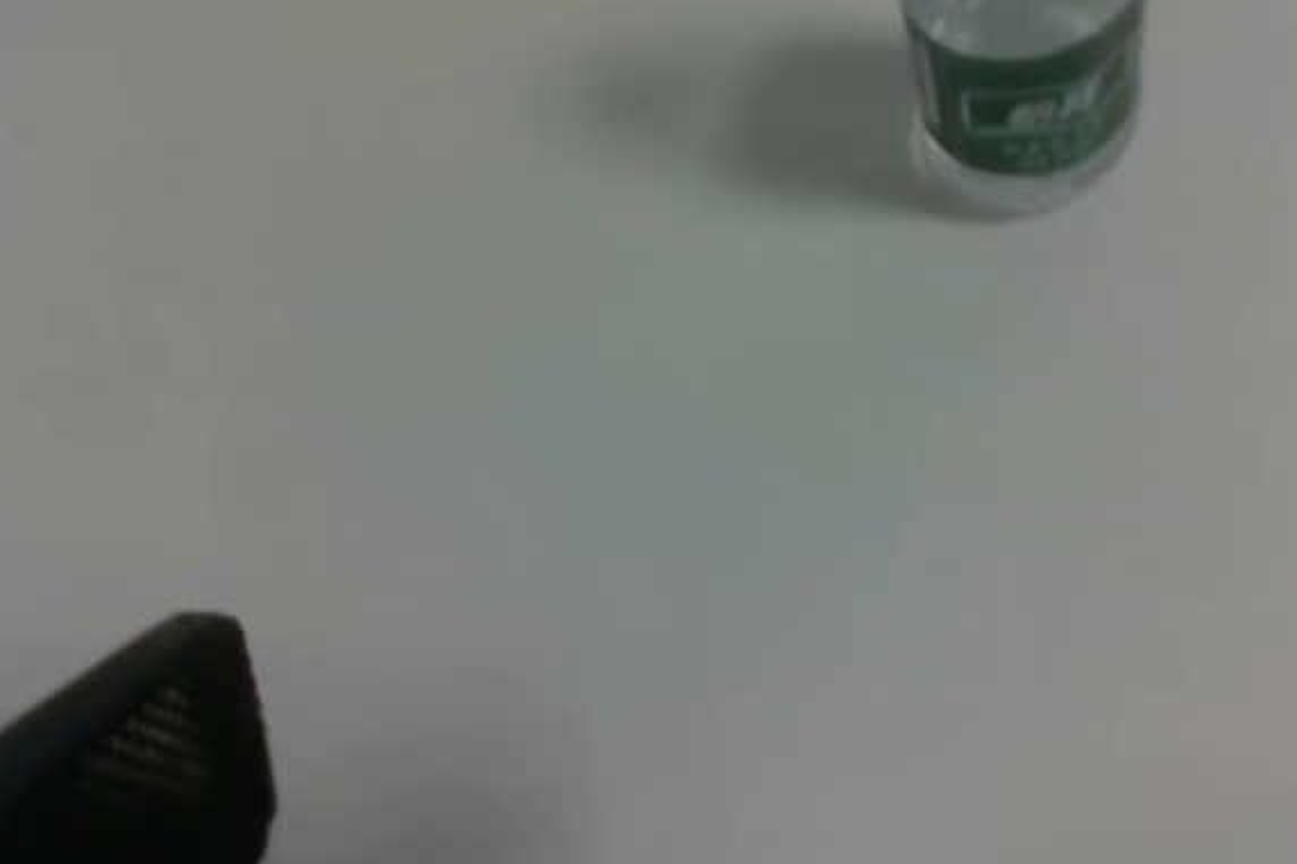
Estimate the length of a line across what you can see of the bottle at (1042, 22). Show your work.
Real size ≈ 5.4 cm
Opposite edges: (903, 22), (1141, 22)
Size in the image = 1141 - 903 = 238 px
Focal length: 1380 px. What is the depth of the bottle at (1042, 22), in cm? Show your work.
Depth = focal length × real size / size in the image = 1380 × 5.4 / 238 = 31.3 cm
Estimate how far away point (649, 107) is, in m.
0.43
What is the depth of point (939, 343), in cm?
36.3
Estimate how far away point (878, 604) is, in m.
0.33
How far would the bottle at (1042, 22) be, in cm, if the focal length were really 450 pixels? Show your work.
Depth = focal length × real size / size in the image = 450 × 5.4 / 238 = 10.2 cm
